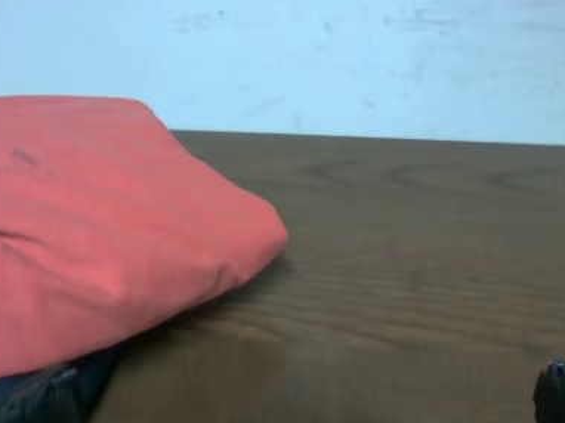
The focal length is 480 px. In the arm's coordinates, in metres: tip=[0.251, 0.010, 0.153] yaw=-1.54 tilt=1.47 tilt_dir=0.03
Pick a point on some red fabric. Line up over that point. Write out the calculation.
Red fabric: pixel (48, 215)
Spot straight below the gripper: below the picture
Gap right in the picture: about -0.140 m
Gap up in the picture: about 0.154 m
Picture right, in the arm's axes = (cos(yaw), sin(yaw)) = (cos(-1.54), sin(-1.54)) = (0.031, -1.000)
Picture up, in the arm's axes = (-sin(yaw), cos(yaw)) = (1.000, 0.031)
Move = gap right * picture right + gap up * picture up = -0.140 * (0.031, -1.000) + 0.154 * (1.000, 0.031) = (0.150, 0.145) m
Goal = tip + move = (0.251, 0.010) + (0.150, 0.145) = (0.401, 0.155) m
Length of the move = sqrt(0.150^2 + 0.145^2) = 0.209 m
Lined up to begin with (within 0.02 m)? 0.209 >= 0.02, so no
